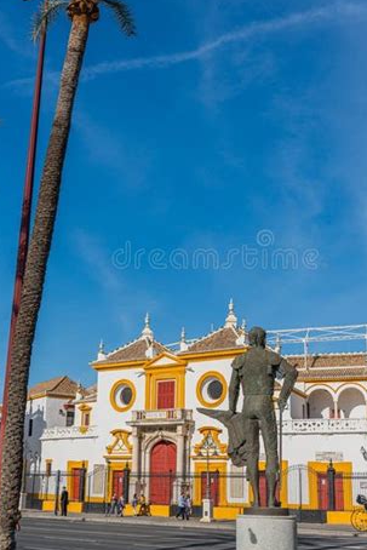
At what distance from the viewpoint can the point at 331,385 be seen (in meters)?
48.1

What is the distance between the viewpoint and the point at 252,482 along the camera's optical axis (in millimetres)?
7793

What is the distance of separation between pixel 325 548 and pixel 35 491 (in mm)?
33741

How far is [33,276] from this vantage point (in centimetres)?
1292

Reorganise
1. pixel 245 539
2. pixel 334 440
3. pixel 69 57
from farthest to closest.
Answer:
pixel 334 440 > pixel 69 57 > pixel 245 539

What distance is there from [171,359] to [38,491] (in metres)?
14.9

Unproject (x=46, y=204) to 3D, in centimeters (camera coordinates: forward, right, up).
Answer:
(1327, -251, 131)

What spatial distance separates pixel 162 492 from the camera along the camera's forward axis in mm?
45085

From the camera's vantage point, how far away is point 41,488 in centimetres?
5215

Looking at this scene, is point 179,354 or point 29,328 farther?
point 179,354

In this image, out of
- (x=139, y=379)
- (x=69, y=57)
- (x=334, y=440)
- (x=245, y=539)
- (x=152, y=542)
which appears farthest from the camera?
(x=139, y=379)

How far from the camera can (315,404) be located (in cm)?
5095

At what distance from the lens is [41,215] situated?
13.2m

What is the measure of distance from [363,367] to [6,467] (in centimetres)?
3975

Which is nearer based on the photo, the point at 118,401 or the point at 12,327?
the point at 12,327

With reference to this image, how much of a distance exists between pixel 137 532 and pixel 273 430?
24335 mm

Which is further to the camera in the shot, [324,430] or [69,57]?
[324,430]

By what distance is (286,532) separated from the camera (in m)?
6.61

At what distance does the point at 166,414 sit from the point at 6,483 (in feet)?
111

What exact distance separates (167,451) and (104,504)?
16.5ft

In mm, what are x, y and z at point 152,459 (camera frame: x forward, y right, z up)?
(46187, -1980, -11759)

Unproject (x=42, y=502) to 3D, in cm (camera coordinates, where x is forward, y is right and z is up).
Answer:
(4917, -940, -1524)

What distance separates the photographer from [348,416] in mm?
49706
